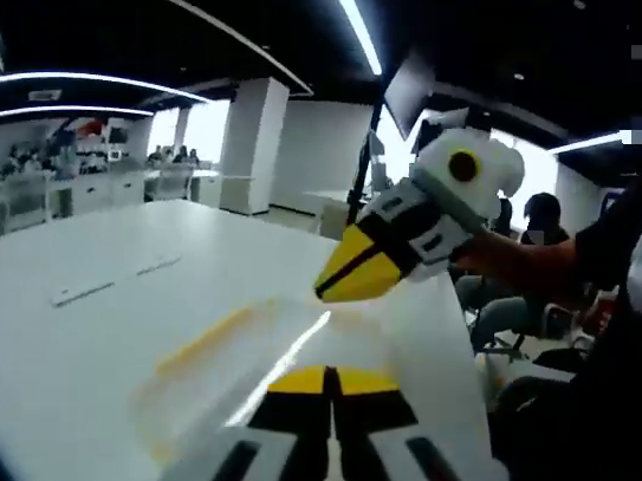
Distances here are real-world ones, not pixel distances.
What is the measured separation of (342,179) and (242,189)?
6.229 feet

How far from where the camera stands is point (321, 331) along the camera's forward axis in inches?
13.16

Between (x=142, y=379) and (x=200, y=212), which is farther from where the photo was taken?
(x=200, y=212)

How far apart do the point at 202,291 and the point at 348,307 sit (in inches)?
9.73

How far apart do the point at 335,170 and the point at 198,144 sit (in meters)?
3.284

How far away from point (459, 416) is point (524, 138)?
5.141 m

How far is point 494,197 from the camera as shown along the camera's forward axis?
158 mm

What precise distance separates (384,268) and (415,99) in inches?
41.13

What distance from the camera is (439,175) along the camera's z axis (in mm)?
174

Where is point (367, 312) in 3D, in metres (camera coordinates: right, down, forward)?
(0.078, 0.122, 0.407)

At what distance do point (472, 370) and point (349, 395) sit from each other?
30.8 centimetres

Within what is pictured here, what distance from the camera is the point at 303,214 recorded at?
502.5cm

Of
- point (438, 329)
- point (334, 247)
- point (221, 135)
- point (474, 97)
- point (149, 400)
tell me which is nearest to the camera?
point (149, 400)

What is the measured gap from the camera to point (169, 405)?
0.161 meters

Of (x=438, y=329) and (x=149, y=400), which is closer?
(x=149, y=400)

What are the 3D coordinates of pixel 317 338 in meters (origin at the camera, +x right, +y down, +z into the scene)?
(-0.005, 0.132, 0.318)

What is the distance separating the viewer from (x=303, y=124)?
4.787m

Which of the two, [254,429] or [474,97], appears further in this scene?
[474,97]

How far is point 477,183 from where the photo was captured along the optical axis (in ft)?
0.517

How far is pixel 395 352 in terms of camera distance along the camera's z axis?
0.307 meters

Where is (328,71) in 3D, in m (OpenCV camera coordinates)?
(0.096, -2.867, 3.517)

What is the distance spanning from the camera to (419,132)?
64.67 inches

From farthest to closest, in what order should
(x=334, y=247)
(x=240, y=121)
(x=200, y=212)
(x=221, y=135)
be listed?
(x=221, y=135) > (x=240, y=121) > (x=200, y=212) > (x=334, y=247)
